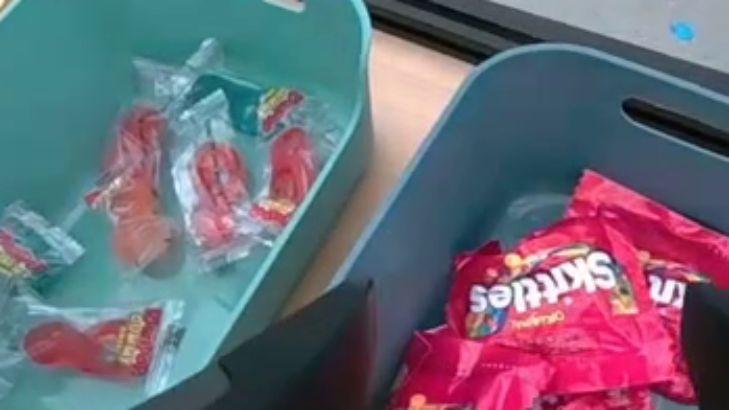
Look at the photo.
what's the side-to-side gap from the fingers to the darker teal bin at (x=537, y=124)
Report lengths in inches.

0.6 inches to the right

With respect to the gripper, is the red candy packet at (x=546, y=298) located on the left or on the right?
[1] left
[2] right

2

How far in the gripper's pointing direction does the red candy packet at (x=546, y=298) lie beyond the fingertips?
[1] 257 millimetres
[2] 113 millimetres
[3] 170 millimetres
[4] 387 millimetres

2

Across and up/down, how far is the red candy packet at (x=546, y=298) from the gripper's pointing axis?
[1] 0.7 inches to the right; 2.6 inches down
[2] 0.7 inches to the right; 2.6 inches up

1

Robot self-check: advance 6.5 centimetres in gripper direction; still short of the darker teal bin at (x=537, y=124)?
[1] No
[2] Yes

2

